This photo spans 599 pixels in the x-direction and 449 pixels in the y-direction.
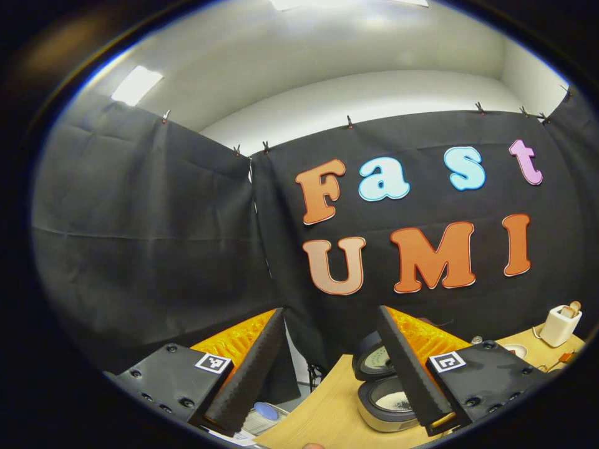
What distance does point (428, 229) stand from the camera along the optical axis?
663mm

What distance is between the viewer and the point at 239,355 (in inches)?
3.28

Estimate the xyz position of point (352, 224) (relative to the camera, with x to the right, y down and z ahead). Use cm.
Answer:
(22.6, -0.1, 83.4)

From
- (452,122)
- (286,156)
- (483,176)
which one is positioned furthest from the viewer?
(286,156)

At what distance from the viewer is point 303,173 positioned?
993 millimetres

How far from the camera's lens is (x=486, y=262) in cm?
51.6

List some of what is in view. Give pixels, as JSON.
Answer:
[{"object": "toaster", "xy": [560, 325]}]

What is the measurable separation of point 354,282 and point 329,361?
654 millimetres

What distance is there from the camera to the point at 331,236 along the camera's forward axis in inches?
34.62

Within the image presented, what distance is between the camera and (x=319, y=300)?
911mm

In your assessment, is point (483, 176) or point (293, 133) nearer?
point (483, 176)

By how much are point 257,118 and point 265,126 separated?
0.18 metres

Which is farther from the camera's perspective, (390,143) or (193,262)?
(390,143)

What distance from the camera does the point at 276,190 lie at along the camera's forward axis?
1.08 m

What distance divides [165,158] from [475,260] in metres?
1.34

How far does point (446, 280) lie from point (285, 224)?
0.82m

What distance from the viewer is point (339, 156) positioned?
914 millimetres

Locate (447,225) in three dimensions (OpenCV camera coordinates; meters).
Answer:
(0.577, 0.004, 0.624)
